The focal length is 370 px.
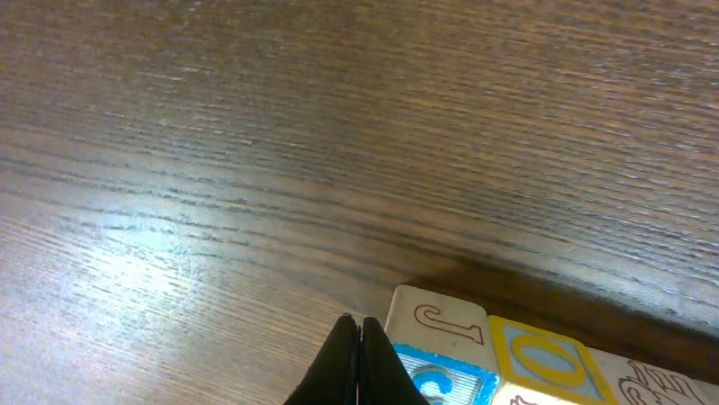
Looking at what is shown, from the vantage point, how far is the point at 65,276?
15.4 centimetres

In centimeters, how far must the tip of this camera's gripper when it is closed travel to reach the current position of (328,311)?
3.7

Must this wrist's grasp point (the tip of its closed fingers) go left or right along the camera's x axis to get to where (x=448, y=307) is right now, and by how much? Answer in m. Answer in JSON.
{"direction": "right", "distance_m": 0.029}

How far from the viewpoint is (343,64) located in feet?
0.348

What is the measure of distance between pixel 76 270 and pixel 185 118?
8.8cm

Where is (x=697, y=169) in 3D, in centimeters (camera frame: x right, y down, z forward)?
(8.9, -0.8, 9.4)

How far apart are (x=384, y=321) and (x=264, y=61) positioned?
93 mm

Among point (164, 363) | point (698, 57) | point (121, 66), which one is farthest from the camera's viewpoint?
point (164, 363)

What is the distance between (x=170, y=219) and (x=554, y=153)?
0.130 m

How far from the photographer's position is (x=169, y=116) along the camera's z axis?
4.83 inches

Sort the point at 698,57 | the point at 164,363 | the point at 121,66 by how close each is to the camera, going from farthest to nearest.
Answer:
the point at 164,363, the point at 121,66, the point at 698,57

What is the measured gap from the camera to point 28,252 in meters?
0.154

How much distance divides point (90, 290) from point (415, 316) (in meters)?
0.138

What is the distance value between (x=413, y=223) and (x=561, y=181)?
0.142ft

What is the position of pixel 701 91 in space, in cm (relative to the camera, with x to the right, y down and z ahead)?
(8.6, -2.7, 9.0)

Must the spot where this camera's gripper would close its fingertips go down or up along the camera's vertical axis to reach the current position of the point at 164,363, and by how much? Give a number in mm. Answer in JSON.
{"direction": "down", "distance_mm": 35}

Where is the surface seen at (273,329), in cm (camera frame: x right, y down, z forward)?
(-3.1, 4.8, 13.8)

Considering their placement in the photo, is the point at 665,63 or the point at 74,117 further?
the point at 74,117

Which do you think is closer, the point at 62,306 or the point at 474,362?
the point at 474,362

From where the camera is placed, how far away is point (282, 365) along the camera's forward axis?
0.464 ft

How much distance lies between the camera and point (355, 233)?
0.393ft

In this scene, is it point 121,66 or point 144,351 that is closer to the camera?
point 121,66

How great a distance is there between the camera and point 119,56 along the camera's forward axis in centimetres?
12.1

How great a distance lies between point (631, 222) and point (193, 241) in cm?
14.2

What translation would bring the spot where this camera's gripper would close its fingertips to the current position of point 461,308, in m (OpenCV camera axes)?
(0.033, -0.002, 0.018)

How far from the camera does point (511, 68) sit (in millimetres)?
97

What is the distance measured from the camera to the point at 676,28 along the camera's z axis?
8.7 cm
